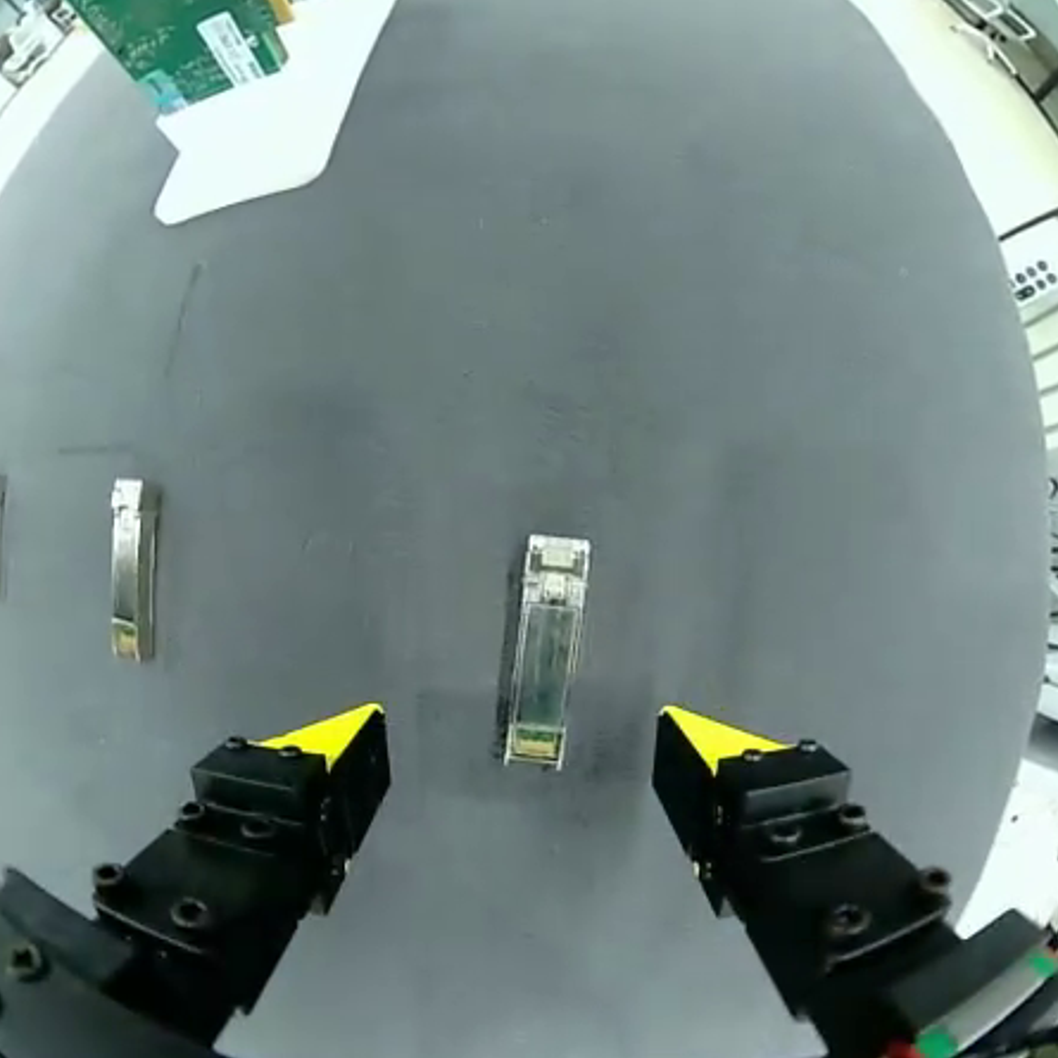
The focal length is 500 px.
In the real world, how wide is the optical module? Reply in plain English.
My estimate is 0.6 inches.
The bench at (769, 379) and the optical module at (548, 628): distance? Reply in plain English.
Close to 3.6 inches.
